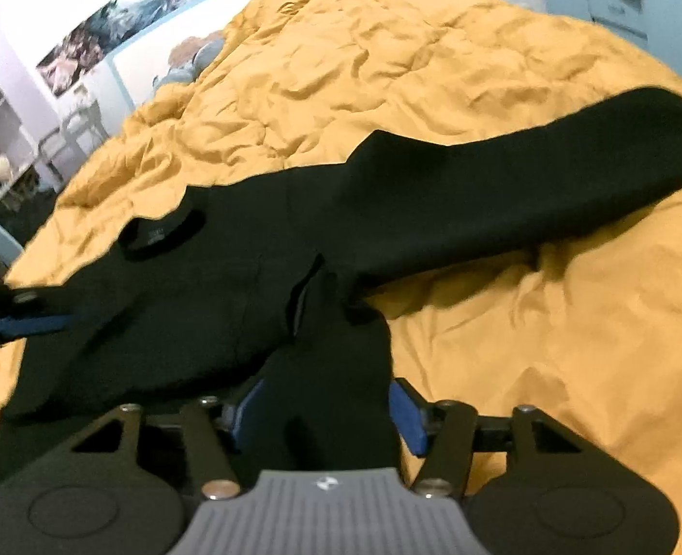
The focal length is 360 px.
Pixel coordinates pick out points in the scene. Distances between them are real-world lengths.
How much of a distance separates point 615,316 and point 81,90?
8.044ft

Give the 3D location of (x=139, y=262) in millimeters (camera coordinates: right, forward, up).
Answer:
(-268, 433, 23)

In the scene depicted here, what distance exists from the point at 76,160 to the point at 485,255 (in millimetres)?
2142

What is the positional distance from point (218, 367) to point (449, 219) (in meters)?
0.198

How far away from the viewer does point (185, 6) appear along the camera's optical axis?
4.367ft

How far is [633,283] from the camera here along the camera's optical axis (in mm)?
160

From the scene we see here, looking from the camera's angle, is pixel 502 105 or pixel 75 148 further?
pixel 75 148

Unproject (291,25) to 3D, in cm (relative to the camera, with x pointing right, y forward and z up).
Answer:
(-11.1, 71.6, 60.8)

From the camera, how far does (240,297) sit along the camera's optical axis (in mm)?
300

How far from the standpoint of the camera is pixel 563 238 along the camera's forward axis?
216 millimetres

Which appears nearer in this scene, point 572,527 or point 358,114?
point 572,527

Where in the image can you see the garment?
(235, 243)

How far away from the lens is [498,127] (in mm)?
322

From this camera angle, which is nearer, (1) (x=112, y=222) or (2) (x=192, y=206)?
(2) (x=192, y=206)

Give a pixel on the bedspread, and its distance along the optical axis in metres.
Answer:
(550,360), 0.170 metres

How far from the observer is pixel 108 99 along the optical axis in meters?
1.597

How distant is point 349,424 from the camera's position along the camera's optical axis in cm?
19.1

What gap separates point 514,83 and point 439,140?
10.9 centimetres

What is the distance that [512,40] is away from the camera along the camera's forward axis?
1.126 feet
